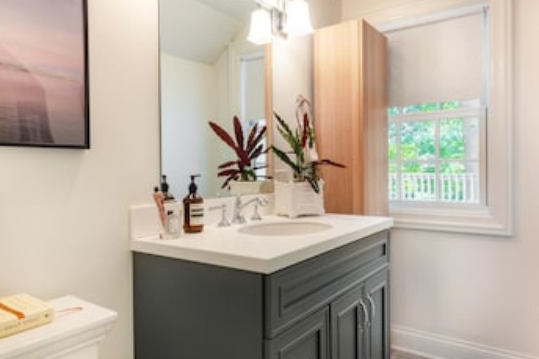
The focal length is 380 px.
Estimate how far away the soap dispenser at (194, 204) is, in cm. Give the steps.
Endpoints: (193, 174), (194, 233)
Actual size ≈ 22.5 cm
Apparent size = sqrt((194 - 193)^2 + (233 - 174)^2) = 59 px
Distance from the camera = focal length * actual size / apparent size = 380 * 22.5 / 59 = 144.9 cm
